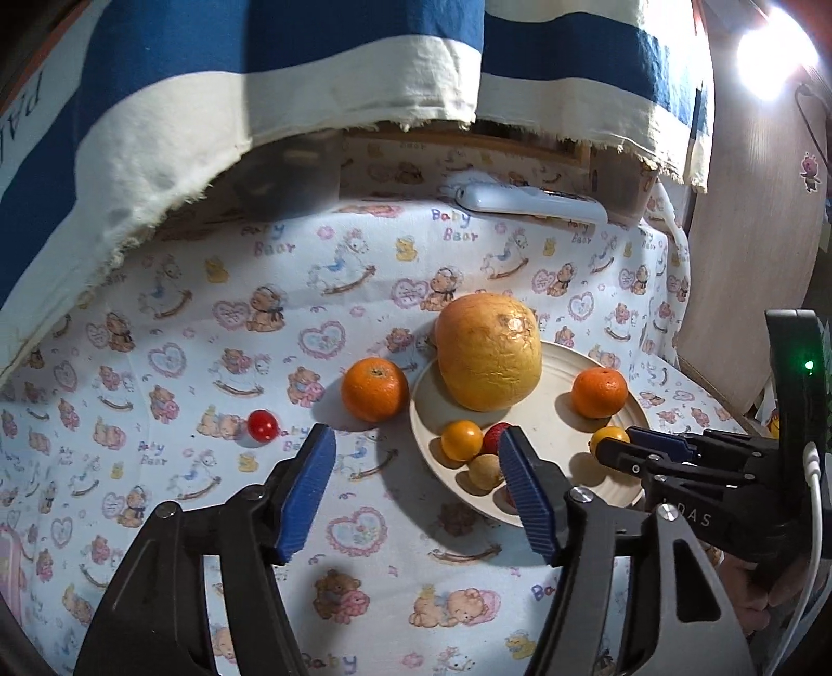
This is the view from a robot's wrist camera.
Prompt: Give the 3D coordinates of the big yellow pomelo relative to the camera origin, in centimetres, with the axis convention x right, y up, z forward.
Response: 4.6, 0.7, 19.6

